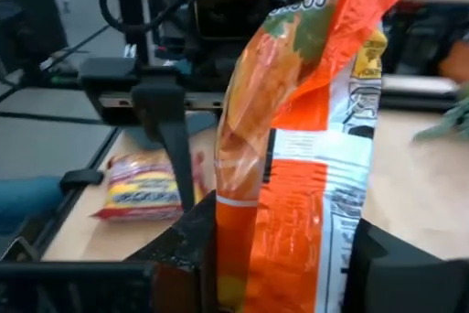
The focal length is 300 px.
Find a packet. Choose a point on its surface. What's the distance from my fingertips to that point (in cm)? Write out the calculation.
Where the fingertips would meet: at (257, 201), depth ≈ 10.9 cm
Packet: at (297, 124), depth ≈ 7.1 cm
Forward = object depth − fingertip depth = 7.1 − 10.9 = -3.8 cm
Right of the fingertips ≈ 0.6 cm
Down from the fingertips ≈ -2.5 cm
Straight-line distance = √(forward² + right² + down²) = √((-3.8)² + 0.6² + (-2.5)²) = 4.6 cm
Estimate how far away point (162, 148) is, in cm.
49.8
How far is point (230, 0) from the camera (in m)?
0.151
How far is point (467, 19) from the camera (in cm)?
250.9
